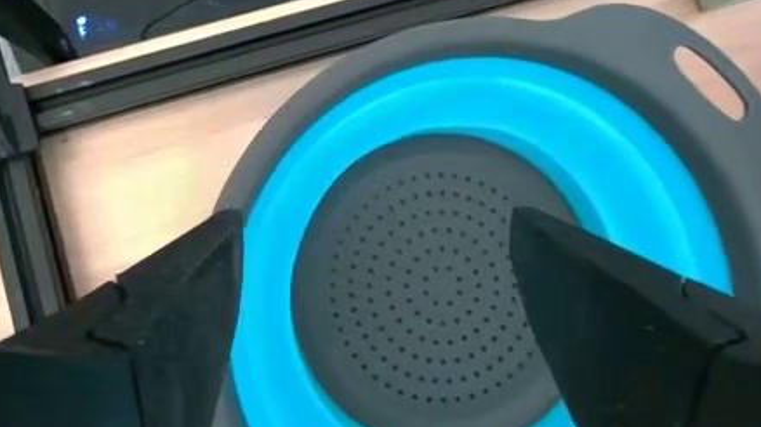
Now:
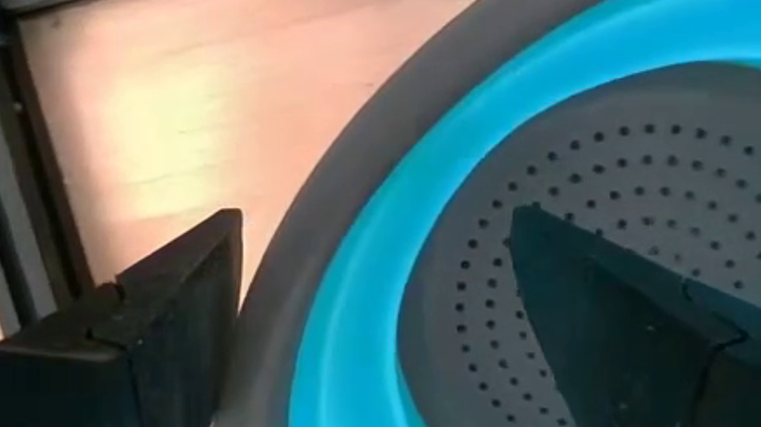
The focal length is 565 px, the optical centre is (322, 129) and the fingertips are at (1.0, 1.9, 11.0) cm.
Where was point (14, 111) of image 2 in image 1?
[37, 195]
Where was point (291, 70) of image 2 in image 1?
[215, 160]
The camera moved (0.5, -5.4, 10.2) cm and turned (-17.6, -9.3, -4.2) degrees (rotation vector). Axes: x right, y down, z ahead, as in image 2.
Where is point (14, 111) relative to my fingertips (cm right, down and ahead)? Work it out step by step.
In image 1: (37, 195)
Lens distortion: small
Corrected for the turn = (37, 195) rotated by (17.6, 9.3, 4.2) degrees = (143, 4)
Shift in x = 143 - 14 = 129 px
Pixels from centre = 143 - 322 = -179 px
Depth = (focal length × move right - pixels from centre × move ahead) / shift = (565 × 0.5 - (-179) × 10.2) / 129 = (282.5 - (-1825.8)) / 129 = 2108.3 / 129 = 16.3 cm
Right of the camera = (x - centre x) × depth / focal length = (14 - 322) × 16.3 / 565 = -8.9 cm
Down from the camera = (y - centre y) × depth / focal length = (111 - 129) × 16.3 / 565 = -0.5 cm
Offset = (right, down, depth) - fingertips = (-8.9, -0.5, 16.3) - (1.0, 1.9, 11.0) = (-9.9, -2.4, 5.3) cm
Between the fingers? no
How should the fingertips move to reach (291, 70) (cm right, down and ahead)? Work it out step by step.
In image 1: (215, 160)
Lens distortion: small
Corrected for the turn = (215, 160) rotated by (17.6, 9.3, 4.2) degrees = (311, -21)
Shift in y = -21 - 70 = -91 px
Pixels from centre = -21 - 129 = -150 px
Depth = (focal length × move down - pixels from centre × move ahead) / shift = (565 × (-5.4) - (-150) × 10.2) / (-91) = (-3051 - (-1530)) / (-91) = -1521 / (-91) = 16.7 cm
Right of the camera = (x - centre x) × depth / focal length = (291 - 322) × 16.7 / 565 = -0.9 cm
Down from the camera = (y - centre y) × depth / focal length = (70 - 129) × 16.7 / 565 = -1.7 cm
Offset = (right, down, depth) - fingertips = (-0.9, -1.7, 16.7) - (1.0, 1.9, 11.0) = (-1.9, -3.6, 5.7) cm
Between the fingers? no
